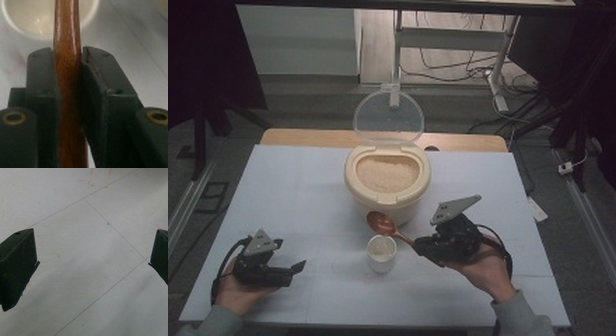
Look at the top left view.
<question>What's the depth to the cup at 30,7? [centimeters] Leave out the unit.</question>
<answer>21.5</answer>
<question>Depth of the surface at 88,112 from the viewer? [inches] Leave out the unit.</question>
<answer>3.5</answer>
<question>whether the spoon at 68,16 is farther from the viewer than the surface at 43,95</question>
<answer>Yes</answer>
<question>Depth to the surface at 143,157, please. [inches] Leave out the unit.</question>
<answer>2.6</answer>
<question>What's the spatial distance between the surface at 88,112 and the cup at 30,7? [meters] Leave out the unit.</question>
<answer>0.150</answer>
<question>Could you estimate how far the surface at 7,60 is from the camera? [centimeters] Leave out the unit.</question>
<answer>24.0</answer>
